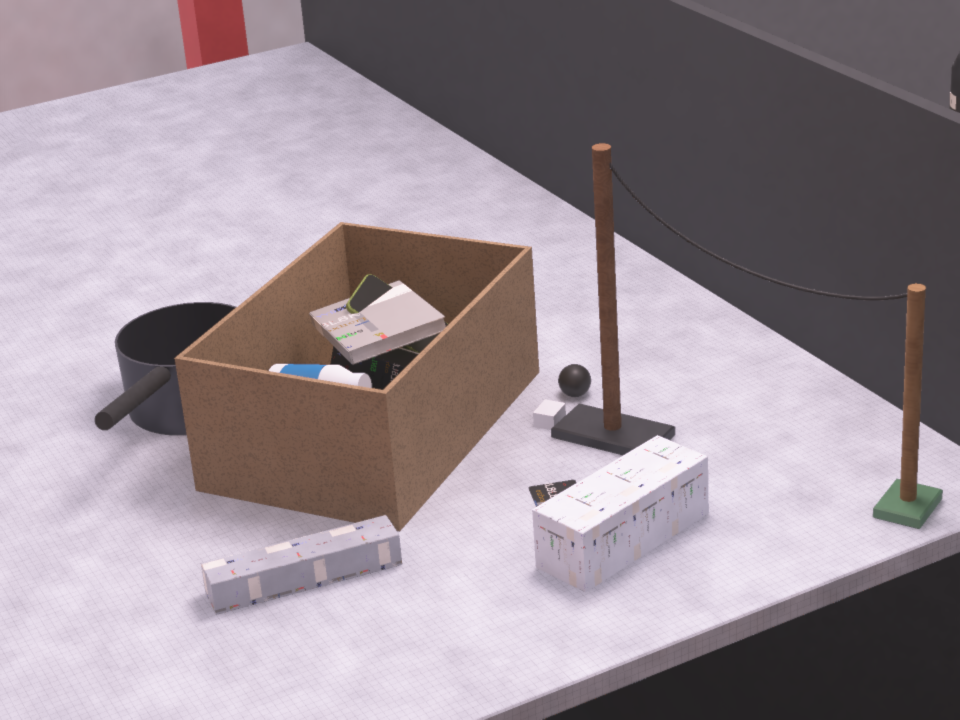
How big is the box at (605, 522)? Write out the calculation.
Real size ~ 21.2 cm
Edges: (536, 564), (707, 463)
Apparent size = sqrt((707 - 536)**2 + (564 - 463)**2) = 199 px
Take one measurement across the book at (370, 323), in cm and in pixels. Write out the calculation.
Real size ~ 12.3 cm
Edges: (327, 339), (427, 303)
Apparent size = sqrt((427 - 327)**2 + (339 - 303)**2) = 106 px
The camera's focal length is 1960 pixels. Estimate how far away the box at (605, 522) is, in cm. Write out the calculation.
Depth = focal length * real size / apparent size = 1960 * 21.2 / 199 = 208.8 cm
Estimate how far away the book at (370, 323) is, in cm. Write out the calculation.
Depth = focal length * real size / apparent size = 1960 * 12.3 / 106 = 227.4 cm
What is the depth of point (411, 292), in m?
2.316
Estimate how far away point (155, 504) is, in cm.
219.4
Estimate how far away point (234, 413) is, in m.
2.135
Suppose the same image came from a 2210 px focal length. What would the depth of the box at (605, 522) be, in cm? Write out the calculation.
Depth = focal length * real size / apparent size = 2210 * 21.2 / 199 = 235.4 cm
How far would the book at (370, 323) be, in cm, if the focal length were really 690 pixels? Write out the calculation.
Depth = focal length * real size / apparent size = 690 * 12.3 / 106 = 80.1 cm
